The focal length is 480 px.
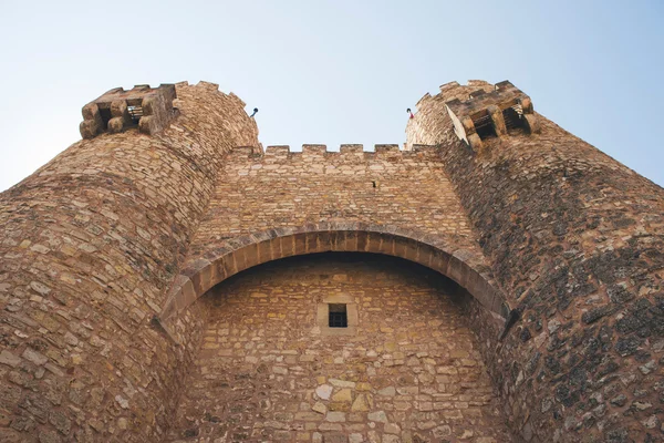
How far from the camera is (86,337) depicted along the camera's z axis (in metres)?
4.28

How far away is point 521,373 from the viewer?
4.75m

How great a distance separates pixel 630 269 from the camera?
4367mm

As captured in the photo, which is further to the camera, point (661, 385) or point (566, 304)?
point (566, 304)

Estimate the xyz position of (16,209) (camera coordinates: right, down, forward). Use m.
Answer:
(-3.44, -0.13, 5.21)

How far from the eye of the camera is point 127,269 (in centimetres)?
510

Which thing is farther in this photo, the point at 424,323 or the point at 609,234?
the point at 424,323

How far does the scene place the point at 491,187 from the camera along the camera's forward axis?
677 cm

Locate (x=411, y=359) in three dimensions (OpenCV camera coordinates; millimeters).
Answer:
(957, 1666, 5789)

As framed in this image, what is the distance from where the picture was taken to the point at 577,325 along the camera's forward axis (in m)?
4.30

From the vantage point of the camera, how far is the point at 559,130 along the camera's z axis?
25.1ft

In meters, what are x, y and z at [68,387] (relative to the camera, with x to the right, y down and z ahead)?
(-2.15, 1.35, 3.90)

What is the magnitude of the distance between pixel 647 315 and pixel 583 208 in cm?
166

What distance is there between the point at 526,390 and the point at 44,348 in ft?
14.2

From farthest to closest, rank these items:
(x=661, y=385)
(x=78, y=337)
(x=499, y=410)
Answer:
(x=499, y=410)
(x=78, y=337)
(x=661, y=385)

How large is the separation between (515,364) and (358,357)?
1.82 m

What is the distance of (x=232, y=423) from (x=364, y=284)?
2.64 metres

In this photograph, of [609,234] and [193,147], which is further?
[193,147]

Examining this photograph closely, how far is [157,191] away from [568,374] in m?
5.20

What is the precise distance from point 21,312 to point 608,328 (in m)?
4.98

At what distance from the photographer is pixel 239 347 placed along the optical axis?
6008mm

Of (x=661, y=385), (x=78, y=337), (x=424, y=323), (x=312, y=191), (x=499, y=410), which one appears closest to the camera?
(x=661, y=385)

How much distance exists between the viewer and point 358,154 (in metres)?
8.76
